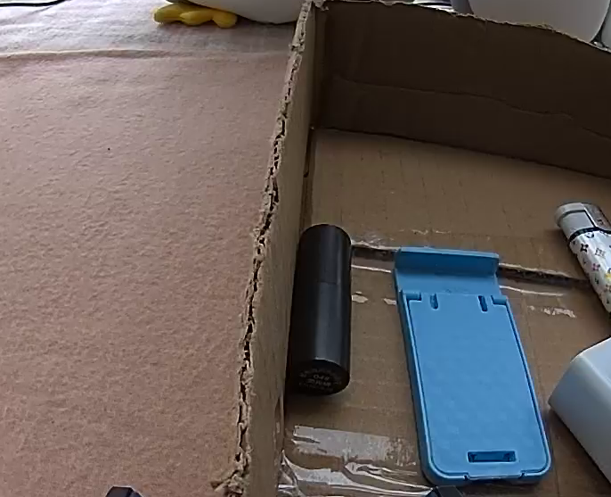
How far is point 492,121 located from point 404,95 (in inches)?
1.67

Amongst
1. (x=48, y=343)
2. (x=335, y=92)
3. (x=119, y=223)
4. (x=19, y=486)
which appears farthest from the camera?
(x=335, y=92)

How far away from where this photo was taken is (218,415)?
14.6 centimetres

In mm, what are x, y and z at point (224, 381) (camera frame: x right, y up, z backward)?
(-24, -38, -155)

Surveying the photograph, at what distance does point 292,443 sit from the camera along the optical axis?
143 millimetres

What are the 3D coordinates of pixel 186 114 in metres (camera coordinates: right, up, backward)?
(-0.058, 0.068, -0.264)

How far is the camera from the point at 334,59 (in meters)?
0.233

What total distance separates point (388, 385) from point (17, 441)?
0.367 feet

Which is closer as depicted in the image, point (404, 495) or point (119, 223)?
point (404, 495)

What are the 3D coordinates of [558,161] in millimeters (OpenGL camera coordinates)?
(124, 46, -248)

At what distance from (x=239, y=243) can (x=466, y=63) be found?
0.126 metres

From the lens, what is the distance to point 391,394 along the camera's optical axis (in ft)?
0.514

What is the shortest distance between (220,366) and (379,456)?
54mm

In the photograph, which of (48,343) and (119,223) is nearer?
(48,343)

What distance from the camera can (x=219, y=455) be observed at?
0.137m

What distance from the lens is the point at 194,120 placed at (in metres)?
0.260

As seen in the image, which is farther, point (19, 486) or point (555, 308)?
point (555, 308)

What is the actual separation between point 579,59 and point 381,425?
0.590 feet

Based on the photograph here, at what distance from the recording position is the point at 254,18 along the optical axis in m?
0.357

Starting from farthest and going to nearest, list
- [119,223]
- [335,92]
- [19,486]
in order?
[335,92] > [119,223] > [19,486]

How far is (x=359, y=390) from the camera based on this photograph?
15.8cm

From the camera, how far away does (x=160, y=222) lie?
0.671 feet

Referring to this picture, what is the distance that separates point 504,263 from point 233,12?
0.861 feet
